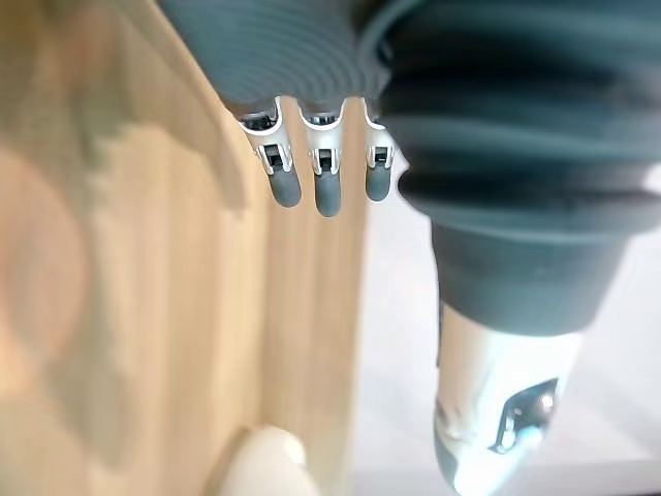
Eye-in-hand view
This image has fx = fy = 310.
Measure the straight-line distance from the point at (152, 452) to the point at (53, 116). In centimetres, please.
Approximately 11.5 cm.
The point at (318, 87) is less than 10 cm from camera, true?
yes
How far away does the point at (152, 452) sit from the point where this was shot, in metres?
The depth is 0.113 m.
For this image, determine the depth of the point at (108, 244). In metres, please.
Depth: 0.094 m.
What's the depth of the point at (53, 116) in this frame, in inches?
Depth: 3.5 in.
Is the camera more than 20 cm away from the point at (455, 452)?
no
